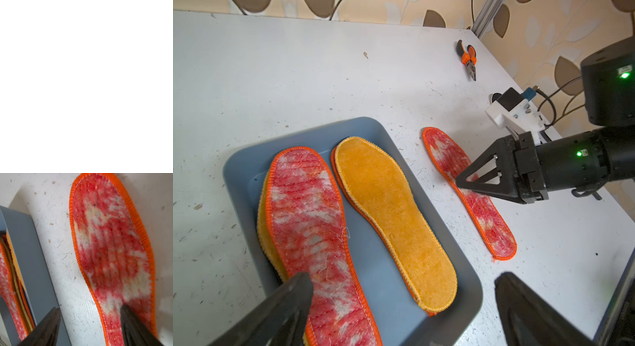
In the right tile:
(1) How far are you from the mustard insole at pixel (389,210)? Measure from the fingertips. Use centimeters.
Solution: ~15 centimeters
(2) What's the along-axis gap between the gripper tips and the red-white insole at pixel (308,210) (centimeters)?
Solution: ~11 centimeters
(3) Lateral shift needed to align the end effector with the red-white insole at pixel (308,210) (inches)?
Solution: 4 inches left
